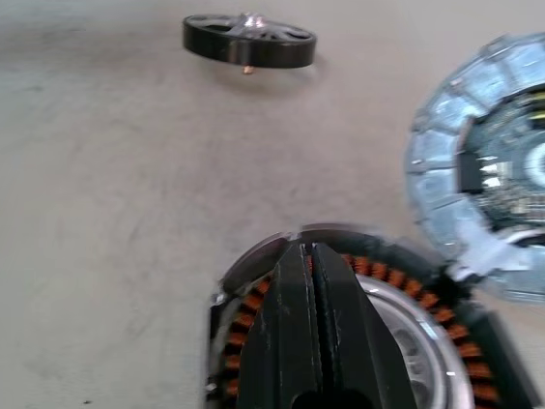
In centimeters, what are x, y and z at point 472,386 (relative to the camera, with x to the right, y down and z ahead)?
(4.9, 4.5, 9.5)

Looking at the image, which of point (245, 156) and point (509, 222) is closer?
point (509, 222)

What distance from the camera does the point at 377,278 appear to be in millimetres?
103

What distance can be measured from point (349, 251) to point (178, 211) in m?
0.081

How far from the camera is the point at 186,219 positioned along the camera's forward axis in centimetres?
16.0

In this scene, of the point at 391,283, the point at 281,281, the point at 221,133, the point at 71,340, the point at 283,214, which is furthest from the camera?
the point at 221,133

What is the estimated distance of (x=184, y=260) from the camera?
0.146 metres

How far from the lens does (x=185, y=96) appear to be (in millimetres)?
220

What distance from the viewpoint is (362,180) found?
17.6 centimetres

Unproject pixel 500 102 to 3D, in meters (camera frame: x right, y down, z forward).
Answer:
(0.064, -0.028, 0.107)

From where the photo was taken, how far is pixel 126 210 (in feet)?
0.533

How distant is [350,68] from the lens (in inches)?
9.61

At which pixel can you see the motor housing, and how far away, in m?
(444, 355), 0.093 m

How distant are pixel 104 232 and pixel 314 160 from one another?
0.326 feet

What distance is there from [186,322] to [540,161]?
117 mm

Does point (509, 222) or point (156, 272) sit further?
point (156, 272)

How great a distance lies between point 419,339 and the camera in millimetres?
94

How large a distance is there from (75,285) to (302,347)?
107 millimetres
